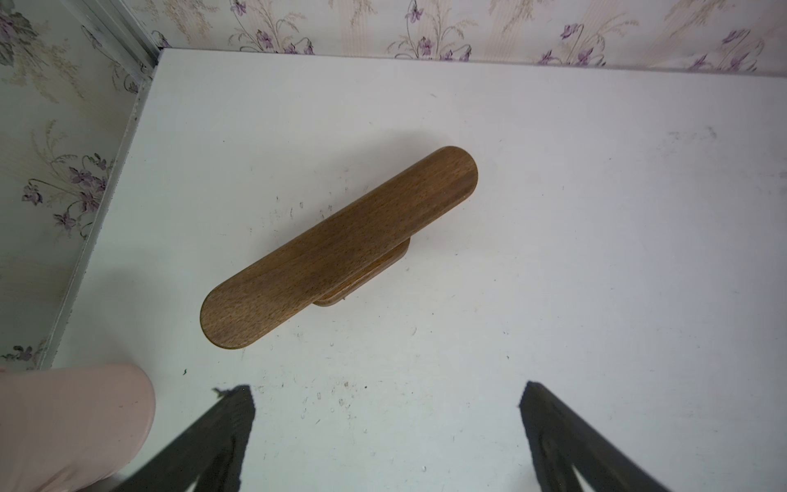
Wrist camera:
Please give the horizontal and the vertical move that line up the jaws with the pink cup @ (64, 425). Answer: left: 23.2 cm, down: 11.0 cm
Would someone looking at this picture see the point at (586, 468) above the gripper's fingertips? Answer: no
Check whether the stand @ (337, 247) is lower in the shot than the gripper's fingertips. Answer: no
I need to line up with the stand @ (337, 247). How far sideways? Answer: left: 4.2 cm
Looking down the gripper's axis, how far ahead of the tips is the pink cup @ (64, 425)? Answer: 5.8 cm
